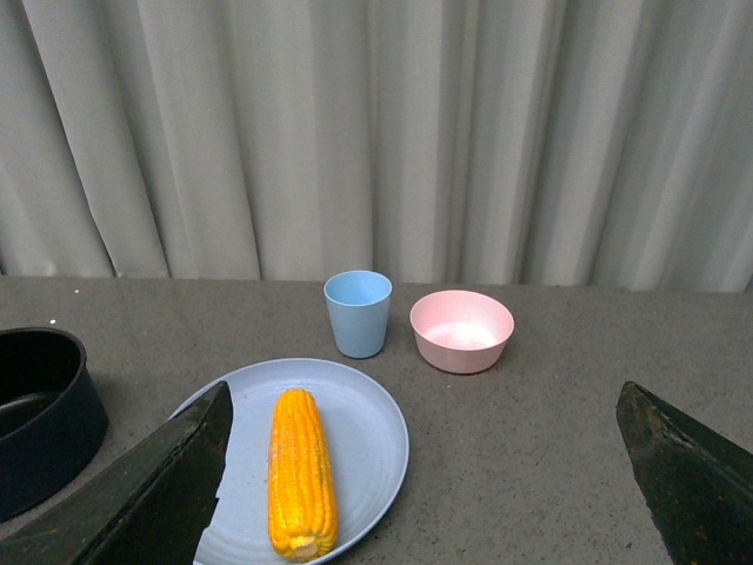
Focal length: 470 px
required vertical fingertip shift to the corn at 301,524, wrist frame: 23 centimetres down.
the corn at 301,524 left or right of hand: Left.
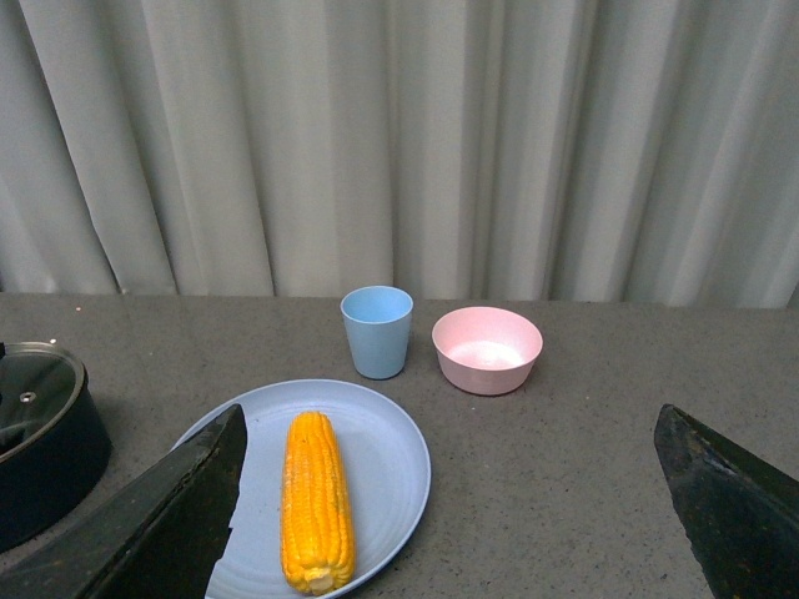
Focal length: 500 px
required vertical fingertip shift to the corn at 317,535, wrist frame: 23 centimetres down.
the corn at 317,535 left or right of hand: Left.
